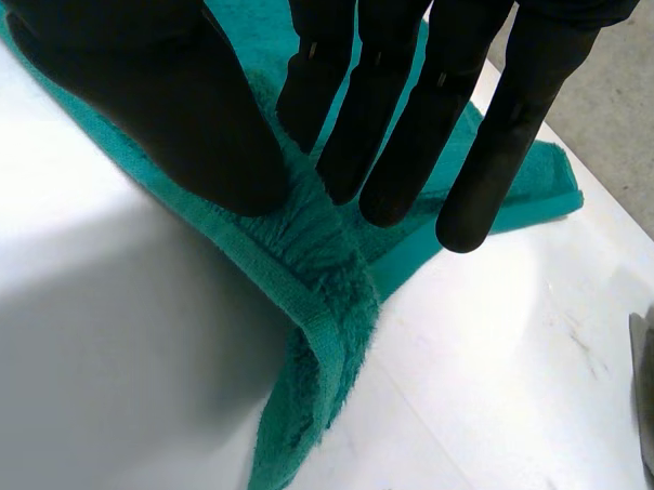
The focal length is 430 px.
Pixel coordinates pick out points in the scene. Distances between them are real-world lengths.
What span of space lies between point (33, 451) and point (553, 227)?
0.379m

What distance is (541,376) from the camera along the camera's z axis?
0.763 ft

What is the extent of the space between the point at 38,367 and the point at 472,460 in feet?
0.523

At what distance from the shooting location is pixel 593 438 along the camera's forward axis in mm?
227

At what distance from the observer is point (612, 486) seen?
21.4 cm

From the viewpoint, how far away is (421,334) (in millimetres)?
199

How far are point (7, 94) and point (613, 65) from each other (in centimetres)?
62.7

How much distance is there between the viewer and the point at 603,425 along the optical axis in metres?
0.240

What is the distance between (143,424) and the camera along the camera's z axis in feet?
0.389

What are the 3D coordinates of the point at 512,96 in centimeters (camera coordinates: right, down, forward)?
(5.1, -4.1, 11.6)

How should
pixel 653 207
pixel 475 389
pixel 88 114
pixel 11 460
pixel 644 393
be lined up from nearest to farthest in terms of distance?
pixel 11 460 < pixel 88 114 < pixel 475 389 < pixel 644 393 < pixel 653 207

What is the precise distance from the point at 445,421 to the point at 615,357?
0.189 meters

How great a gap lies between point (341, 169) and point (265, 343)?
67 millimetres

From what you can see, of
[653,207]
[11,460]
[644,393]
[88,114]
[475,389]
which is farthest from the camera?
[653,207]

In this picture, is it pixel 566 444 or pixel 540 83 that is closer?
pixel 540 83

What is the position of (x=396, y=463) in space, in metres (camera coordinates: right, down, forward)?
(0.025, 0.079, 0.154)

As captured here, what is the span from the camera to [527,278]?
28.6 centimetres

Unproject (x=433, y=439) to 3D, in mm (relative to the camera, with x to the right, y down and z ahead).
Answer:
(42, 77, 169)

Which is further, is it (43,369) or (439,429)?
(439,429)

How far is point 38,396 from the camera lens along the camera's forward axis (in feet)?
0.358

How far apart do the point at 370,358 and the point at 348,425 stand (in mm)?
31

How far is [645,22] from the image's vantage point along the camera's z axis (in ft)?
1.619

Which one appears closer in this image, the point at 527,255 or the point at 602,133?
the point at 527,255
